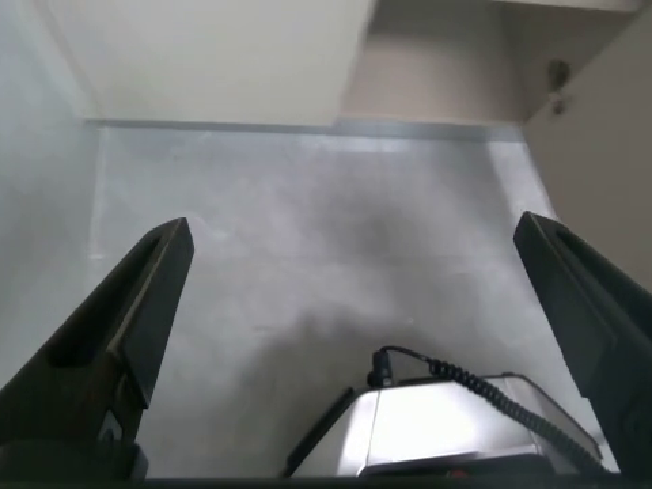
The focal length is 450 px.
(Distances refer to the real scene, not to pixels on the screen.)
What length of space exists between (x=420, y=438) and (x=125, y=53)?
602mm

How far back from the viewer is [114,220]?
2.498 ft

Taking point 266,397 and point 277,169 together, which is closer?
point 266,397

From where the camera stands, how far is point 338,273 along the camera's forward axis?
0.824m

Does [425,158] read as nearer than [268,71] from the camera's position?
No

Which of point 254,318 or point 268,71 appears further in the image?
point 254,318

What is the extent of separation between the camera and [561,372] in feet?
2.789

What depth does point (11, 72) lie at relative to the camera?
0.498 meters

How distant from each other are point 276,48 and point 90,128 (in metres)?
0.364

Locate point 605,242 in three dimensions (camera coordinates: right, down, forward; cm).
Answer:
(43.9, -0.3, 70.2)

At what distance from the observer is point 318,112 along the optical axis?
2.433 ft

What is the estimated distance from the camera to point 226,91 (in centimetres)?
66.1

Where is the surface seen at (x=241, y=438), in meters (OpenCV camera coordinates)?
(-0.139, 0.313, 0.715)

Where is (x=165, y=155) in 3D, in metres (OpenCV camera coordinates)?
(-0.295, -0.163, 0.811)

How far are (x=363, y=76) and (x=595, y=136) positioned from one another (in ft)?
1.267

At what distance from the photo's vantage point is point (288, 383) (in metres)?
0.753

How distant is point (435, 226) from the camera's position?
34.96 inches

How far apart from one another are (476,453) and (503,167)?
0.626m

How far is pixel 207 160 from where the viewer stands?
0.827 meters

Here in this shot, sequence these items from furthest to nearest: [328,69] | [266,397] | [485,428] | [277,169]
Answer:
1. [277,169]
2. [266,397]
3. [328,69]
4. [485,428]

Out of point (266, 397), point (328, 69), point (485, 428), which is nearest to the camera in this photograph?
point (485, 428)

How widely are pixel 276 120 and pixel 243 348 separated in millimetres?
389

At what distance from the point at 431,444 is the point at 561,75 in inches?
24.17
